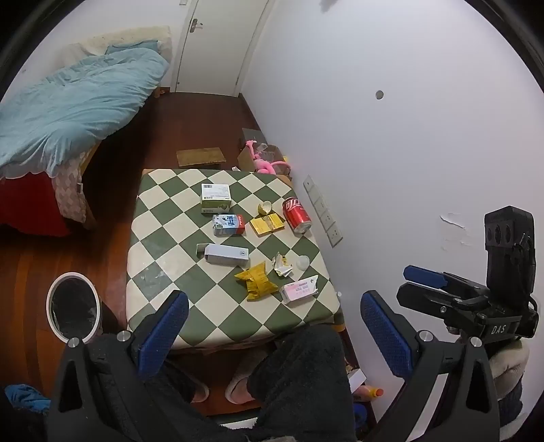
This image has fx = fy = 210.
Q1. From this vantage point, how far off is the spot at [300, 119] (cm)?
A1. 122.5 cm

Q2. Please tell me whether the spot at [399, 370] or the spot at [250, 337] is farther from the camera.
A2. the spot at [250, 337]

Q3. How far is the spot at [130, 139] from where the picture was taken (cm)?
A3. 127.3 cm

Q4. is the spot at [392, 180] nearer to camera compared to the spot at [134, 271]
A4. no

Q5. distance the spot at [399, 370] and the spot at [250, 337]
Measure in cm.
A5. 44.9 cm

